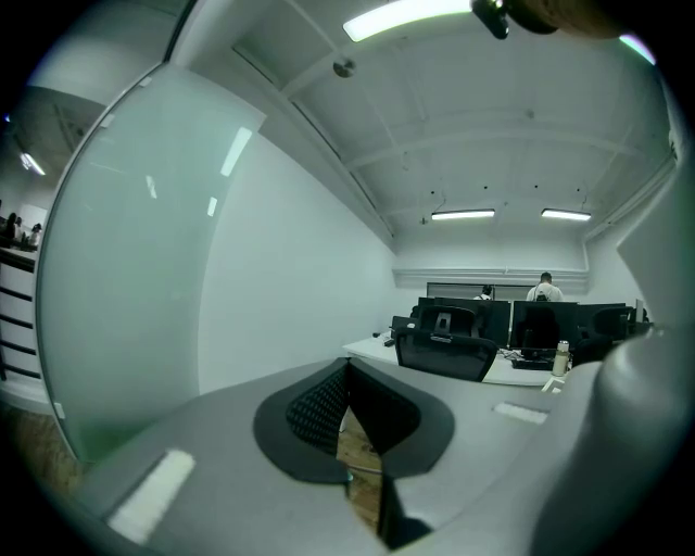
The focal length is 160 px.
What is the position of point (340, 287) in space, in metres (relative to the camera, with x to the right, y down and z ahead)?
(-0.095, 0.143, 2.313)

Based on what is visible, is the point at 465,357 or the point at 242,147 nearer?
the point at 465,357

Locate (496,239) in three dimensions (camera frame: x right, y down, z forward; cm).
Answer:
(368.7, -93.4, 313.3)

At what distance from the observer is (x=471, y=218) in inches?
138.01

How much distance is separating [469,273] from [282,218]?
161.70 inches

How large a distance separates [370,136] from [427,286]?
3701 millimetres

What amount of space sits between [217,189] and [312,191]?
1191 millimetres

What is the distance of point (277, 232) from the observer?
1454mm

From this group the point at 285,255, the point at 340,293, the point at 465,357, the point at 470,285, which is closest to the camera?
the point at 465,357

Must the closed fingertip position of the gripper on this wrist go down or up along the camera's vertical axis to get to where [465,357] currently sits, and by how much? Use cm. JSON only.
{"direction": "down", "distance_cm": 32.2}

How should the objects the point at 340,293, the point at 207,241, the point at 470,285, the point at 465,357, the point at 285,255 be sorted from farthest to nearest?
1. the point at 470,285
2. the point at 340,293
3. the point at 285,255
4. the point at 207,241
5. the point at 465,357

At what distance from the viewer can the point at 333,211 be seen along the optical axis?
87.55 inches

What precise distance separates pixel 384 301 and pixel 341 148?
3.296 m

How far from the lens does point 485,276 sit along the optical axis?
3.255 m

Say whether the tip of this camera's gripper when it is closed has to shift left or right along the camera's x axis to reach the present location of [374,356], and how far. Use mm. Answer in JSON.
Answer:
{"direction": "right", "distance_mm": 177}

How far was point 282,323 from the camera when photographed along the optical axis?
1494mm

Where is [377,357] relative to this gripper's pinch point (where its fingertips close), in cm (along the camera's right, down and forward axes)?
(19.8, 49.5, 92.2)

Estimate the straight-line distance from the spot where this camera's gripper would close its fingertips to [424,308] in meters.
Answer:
0.811

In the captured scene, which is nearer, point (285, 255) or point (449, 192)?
point (285, 255)

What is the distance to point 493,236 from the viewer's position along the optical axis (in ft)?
10.439

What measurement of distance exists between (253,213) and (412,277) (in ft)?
13.304

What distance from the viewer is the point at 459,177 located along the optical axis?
2.449m

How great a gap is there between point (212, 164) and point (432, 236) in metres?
4.647

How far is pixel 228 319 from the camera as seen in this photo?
106.8 centimetres

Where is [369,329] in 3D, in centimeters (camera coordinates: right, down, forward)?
(43.4, 100.5, 302.2)

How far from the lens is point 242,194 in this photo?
1133mm

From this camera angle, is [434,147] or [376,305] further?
[376,305]
